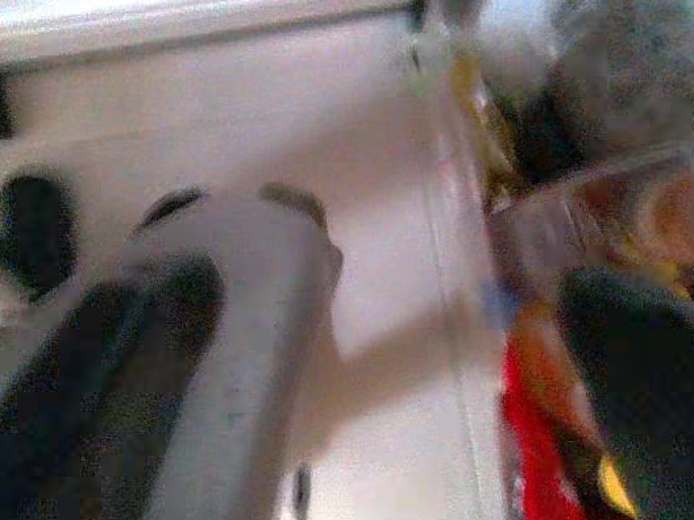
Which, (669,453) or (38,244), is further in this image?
(38,244)

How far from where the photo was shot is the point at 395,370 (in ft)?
1.97

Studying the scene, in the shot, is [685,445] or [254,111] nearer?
[685,445]

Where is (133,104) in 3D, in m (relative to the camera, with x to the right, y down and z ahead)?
(-0.221, -0.161, 0.548)

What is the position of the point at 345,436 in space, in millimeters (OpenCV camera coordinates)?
(-1, 195, 597)

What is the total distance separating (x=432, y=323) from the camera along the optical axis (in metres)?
0.60

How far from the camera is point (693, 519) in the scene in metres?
0.07

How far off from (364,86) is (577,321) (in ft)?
1.63

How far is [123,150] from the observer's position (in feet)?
1.82

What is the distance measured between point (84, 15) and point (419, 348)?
46.8cm

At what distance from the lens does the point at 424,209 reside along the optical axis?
58.6 cm

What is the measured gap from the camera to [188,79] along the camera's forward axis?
1.786 feet

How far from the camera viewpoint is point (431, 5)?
508 millimetres

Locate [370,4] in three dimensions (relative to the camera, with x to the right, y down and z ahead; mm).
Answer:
(24, -258, 527)

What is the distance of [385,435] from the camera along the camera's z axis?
0.60 meters

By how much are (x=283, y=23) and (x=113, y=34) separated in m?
0.17

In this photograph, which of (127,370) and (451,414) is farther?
(451,414)

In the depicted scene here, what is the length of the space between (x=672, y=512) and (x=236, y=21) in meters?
0.56

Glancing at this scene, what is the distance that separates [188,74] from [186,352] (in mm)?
516

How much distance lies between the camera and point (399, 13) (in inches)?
20.87

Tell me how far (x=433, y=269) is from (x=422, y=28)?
0.25 meters
